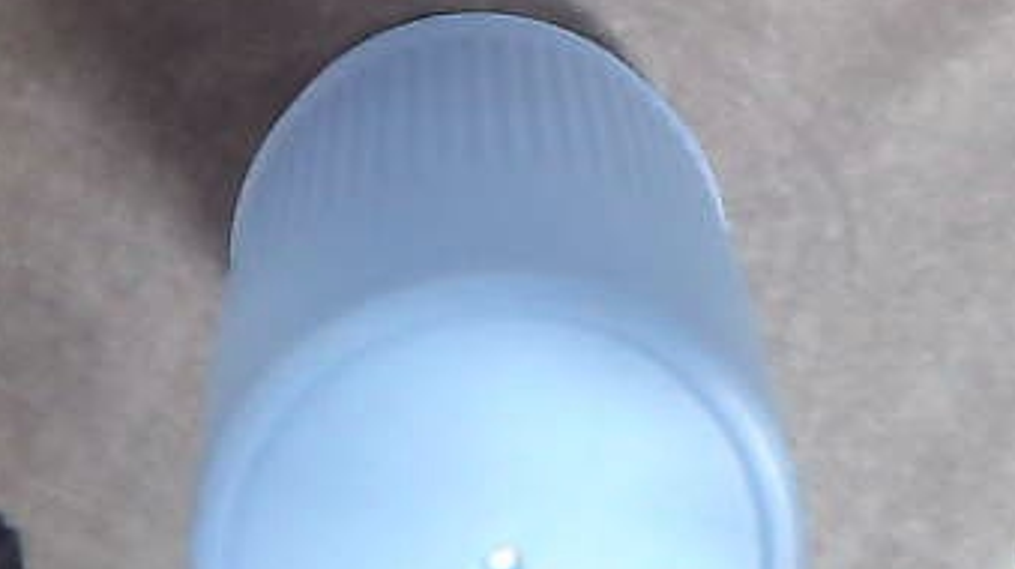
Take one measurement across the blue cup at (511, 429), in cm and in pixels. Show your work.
Real span ≈ 5.2 cm
Edges: (208, 429), (776, 429)
Apparent span = 776 − 208 = 568 px
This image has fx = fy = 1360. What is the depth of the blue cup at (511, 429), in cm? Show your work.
Depth = focal length × real span ÷ apparent span = 1360 × 5.2 ÷ 568 = 12.5 cm
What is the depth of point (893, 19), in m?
0.24
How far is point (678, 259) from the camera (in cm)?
14.2
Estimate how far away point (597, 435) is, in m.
0.12
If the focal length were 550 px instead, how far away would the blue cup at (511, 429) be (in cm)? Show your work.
Depth = focal length × real span ÷ apparent span = 550 × 5.2 ÷ 568 = 5.0 cm
